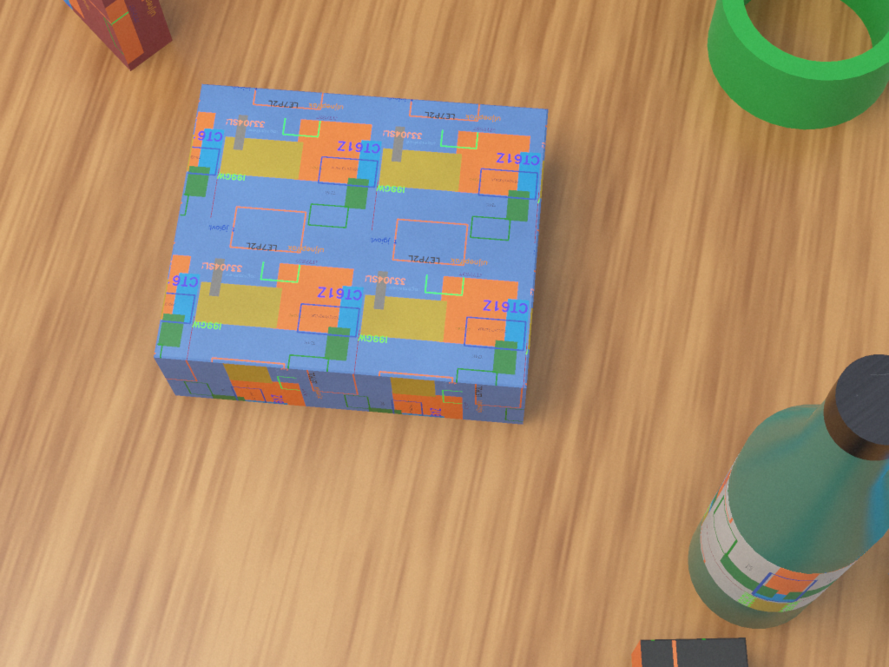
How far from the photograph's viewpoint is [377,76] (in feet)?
2.539

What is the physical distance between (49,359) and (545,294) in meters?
0.244

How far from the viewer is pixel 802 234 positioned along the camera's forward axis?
736mm

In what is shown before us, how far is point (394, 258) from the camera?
2.220ft

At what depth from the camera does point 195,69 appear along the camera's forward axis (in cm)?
77.8

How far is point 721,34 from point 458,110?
5.69 inches

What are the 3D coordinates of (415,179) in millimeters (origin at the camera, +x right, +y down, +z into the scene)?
(-14, -72, 691)

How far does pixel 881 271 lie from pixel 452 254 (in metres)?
0.218

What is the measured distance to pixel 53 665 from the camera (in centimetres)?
66.5

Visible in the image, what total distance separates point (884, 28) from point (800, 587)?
319 mm

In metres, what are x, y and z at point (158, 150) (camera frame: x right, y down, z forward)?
(-0.147, -0.094, 0.760)

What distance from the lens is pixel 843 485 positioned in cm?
49.8

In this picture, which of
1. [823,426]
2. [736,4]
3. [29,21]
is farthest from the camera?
[29,21]

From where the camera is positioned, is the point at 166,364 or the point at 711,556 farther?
the point at 166,364

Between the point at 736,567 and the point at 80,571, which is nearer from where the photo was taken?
the point at 736,567

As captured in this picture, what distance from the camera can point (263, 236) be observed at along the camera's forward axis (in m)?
0.682

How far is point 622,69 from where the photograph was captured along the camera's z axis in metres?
0.773
